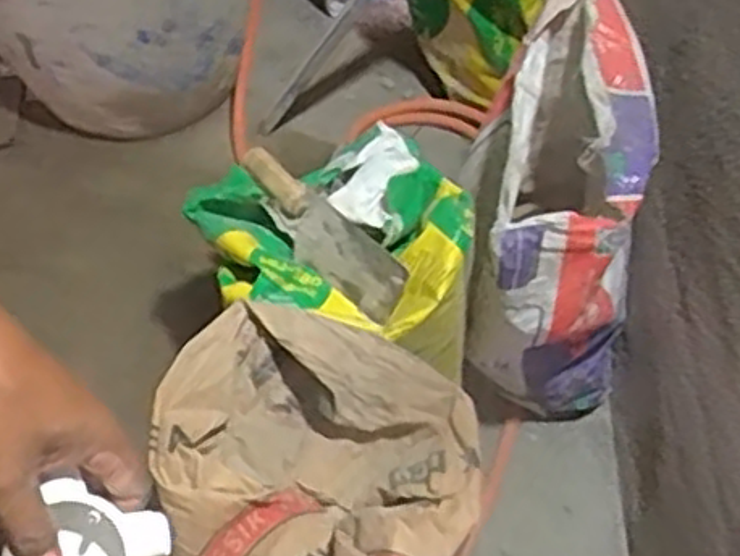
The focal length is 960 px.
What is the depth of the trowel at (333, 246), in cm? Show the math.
Endpoints: (241, 162), (401, 295)
True size ≈ 24.3 cm
Size in pixels = √((401 - 241)² + (295 - 162)²) = 208 px
Distance = focal length · true size / size in pixels = 960 · 24.3 / 208 = 112.2 cm
